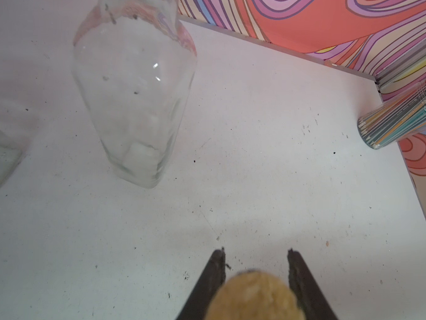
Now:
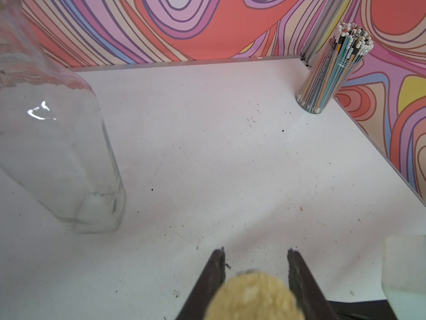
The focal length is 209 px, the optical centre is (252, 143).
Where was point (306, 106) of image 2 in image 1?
[366, 136]
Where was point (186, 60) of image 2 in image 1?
[263, 40]
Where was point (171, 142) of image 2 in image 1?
[224, 120]
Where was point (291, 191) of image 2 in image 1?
[323, 220]
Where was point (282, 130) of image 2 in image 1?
[334, 152]
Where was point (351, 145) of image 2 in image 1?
[398, 197]
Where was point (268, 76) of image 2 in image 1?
[337, 89]
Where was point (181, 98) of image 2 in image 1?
[248, 78]
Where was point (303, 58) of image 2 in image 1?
[377, 81]
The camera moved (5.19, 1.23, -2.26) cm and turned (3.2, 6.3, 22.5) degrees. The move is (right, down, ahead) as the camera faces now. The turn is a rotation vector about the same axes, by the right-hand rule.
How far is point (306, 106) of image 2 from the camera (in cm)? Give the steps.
Match in image 1: (366, 136)
Lens distortion: small
With the camera's turn undone = (366, 136) rotated by (-3.2, -6.3, -22.5) degrees = (329, 111)
Parallax in x = 329 − 306 = 23 px
Pixels from centre = 329 − 252 = 77 px
Depth = (focal length × move right − pixels from centre × move ahead) / parallax = (209 × 5.19 − 77 × (-2.26)) / 23 = (1084.71 − (-174.02)) / 23 = 1258.73 / 23 = 54.7 cm
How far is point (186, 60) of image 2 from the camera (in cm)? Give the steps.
Match in image 1: (263, 40)
Lens distortion: small, but non-square pixels can throw off triangulation
Depth by eye ≈ 52.2 cm
